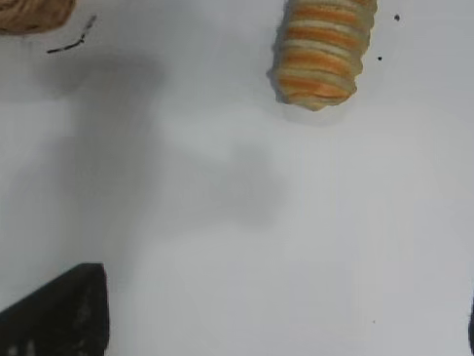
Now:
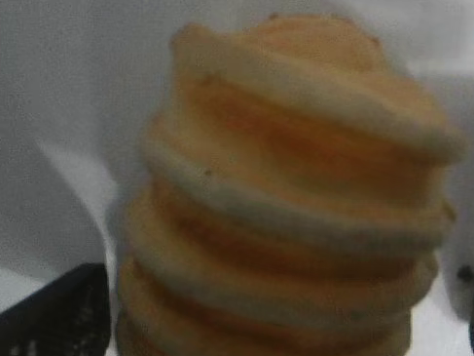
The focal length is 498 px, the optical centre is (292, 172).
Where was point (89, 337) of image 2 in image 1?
on the gripper
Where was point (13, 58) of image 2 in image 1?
out of view
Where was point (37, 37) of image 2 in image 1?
out of view
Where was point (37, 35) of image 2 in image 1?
out of view
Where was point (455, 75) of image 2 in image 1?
out of view
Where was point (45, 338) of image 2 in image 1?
on the gripper
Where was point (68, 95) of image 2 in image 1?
out of view
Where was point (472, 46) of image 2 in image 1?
out of view
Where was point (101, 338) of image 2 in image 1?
on the gripper
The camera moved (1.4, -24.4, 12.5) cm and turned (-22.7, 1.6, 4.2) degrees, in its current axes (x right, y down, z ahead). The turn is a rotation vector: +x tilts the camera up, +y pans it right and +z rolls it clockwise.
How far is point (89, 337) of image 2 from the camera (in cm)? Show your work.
Same point in image 1: it moves with the camera, so can't triangulate
Estimated depth ≈ 10.9 cm
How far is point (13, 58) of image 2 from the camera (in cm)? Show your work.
Same point in image 1: out of view, so can't triangulate
Estimated depth ≈ 11.3 cm
